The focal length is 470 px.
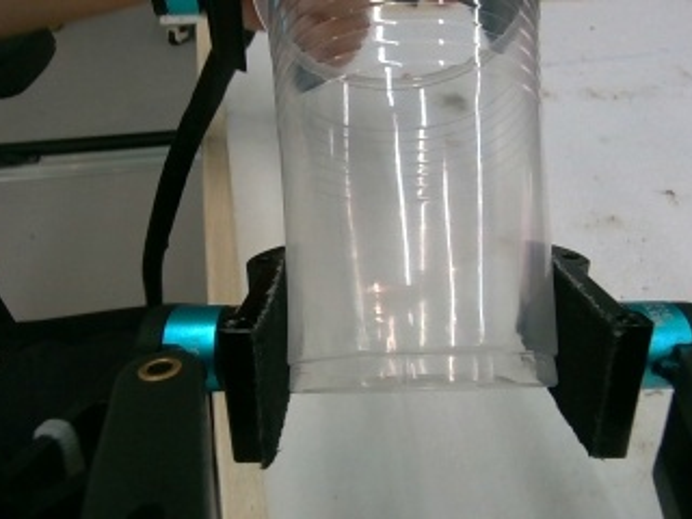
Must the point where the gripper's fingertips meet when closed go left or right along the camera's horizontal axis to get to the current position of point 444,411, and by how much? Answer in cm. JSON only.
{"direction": "right", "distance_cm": 2.7}

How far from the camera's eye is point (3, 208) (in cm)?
117.2

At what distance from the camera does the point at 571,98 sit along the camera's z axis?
0.354m

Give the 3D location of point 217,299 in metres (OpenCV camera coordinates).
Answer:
(-0.064, 0.020, 0.235)

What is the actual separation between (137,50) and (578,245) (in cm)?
185.2

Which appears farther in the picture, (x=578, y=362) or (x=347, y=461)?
(x=347, y=461)

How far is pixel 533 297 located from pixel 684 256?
0.219 meters

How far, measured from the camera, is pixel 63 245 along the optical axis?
3.581 feet

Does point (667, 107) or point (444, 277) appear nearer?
point (444, 277)

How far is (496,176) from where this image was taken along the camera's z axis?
0.081 m

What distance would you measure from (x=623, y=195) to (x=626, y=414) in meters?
0.246

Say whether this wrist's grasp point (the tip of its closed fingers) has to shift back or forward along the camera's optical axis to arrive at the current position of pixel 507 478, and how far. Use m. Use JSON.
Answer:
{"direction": "forward", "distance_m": 0.059}

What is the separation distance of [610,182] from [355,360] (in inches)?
10.64

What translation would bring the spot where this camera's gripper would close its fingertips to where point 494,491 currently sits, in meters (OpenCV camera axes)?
(0.041, 0.078, 0.056)

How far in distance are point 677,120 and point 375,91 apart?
353mm

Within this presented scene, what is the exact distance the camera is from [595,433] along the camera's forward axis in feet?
0.247

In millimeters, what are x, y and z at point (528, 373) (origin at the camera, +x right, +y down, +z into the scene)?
(32, 20, 80)

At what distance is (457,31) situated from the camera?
0.264 ft

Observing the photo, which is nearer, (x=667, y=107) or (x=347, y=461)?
(x=347, y=461)

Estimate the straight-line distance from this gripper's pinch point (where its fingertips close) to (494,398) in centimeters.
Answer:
10.7

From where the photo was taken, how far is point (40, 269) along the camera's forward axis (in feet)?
3.419

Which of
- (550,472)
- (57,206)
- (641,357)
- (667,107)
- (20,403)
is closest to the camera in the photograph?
(641,357)

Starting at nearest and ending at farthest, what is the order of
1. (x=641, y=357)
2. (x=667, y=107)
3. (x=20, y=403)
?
1. (x=641, y=357)
2. (x=20, y=403)
3. (x=667, y=107)

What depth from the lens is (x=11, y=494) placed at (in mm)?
54

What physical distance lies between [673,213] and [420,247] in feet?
0.854

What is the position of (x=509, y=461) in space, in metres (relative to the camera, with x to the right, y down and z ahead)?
(0.062, 0.077, 0.175)

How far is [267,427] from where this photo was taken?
78 mm
